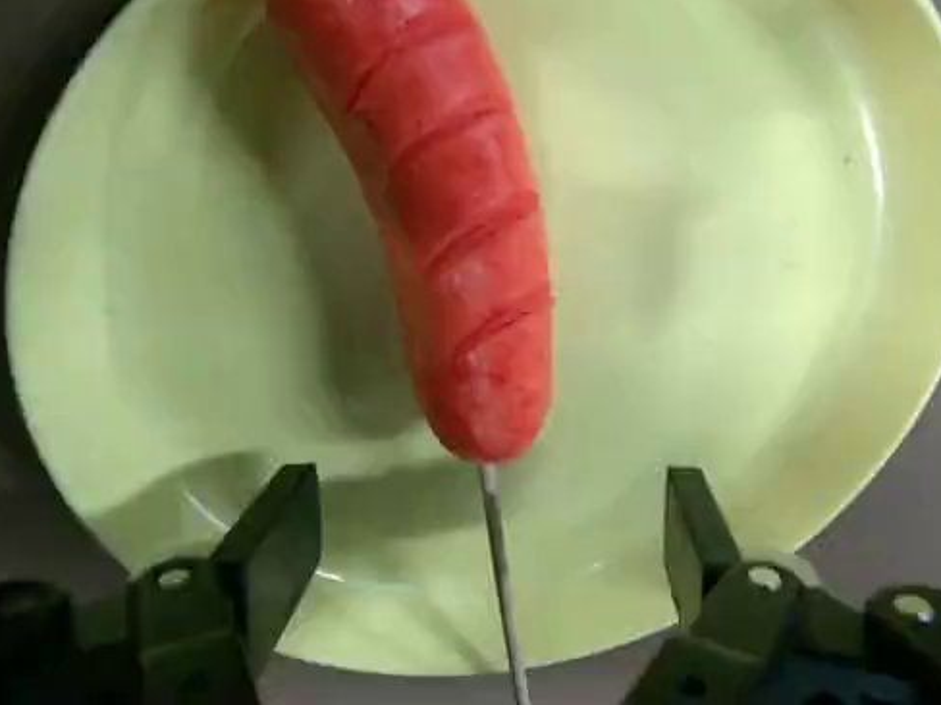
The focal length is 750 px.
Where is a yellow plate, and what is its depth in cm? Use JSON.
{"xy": [724, 203], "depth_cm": 16.0}
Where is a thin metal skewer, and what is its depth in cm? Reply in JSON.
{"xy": [498, 571], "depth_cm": 16.2}
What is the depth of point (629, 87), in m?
0.14
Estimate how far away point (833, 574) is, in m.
0.23
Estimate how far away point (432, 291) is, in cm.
12.2
